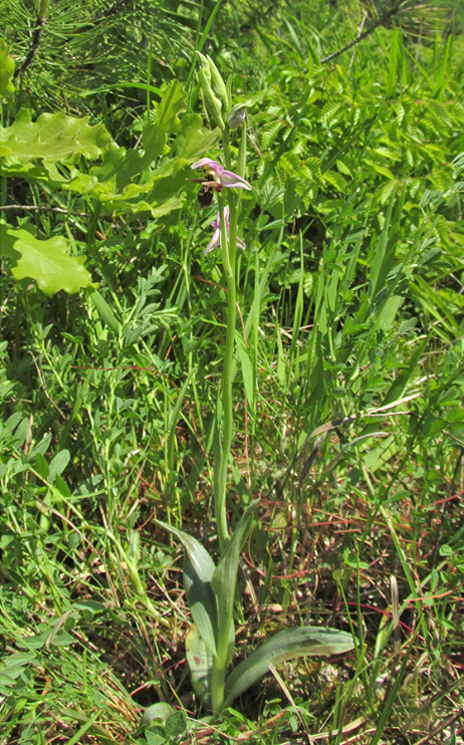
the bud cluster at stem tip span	34 millimeters.
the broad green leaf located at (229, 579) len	81 millimeters.
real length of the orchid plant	331 millimeters.
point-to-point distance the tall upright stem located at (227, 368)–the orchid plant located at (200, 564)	124 millimeters.
